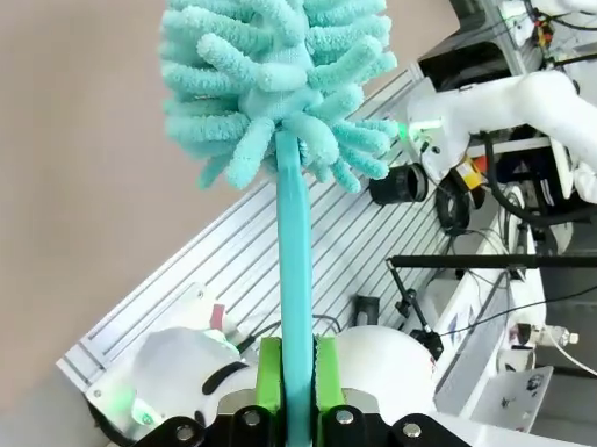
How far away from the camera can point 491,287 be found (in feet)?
3.404

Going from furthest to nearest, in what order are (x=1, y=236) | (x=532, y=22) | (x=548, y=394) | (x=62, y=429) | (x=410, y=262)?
(x=548, y=394), (x=532, y=22), (x=62, y=429), (x=410, y=262), (x=1, y=236)

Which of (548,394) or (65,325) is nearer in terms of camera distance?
(65,325)

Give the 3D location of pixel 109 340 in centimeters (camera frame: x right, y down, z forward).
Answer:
(-26.5, 16.4, 53.6)

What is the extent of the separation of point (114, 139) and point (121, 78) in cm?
7.2

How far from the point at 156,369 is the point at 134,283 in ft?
0.530

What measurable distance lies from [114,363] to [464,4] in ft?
9.699

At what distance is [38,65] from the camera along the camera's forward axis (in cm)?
36.0

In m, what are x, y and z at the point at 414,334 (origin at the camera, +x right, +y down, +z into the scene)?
(0.255, 0.241, 0.877)

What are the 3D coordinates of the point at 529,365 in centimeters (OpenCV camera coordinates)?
(72.4, 42.8, 112.5)

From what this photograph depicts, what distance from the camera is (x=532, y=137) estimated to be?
80.32 inches

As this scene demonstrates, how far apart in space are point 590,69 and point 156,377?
12.669ft

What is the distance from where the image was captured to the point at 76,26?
1.261ft

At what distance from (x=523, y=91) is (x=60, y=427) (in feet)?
5.146

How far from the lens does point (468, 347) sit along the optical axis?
36.99 inches

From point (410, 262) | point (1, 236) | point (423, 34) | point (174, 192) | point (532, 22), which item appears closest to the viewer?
point (1, 236)

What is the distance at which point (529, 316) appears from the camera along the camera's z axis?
1.249m

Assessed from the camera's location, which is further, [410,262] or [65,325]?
[410,262]

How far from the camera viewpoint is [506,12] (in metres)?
1.636

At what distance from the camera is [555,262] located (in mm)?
540

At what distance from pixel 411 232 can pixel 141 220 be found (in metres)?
0.719

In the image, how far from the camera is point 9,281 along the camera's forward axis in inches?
13.35

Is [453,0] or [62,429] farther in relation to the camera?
[453,0]
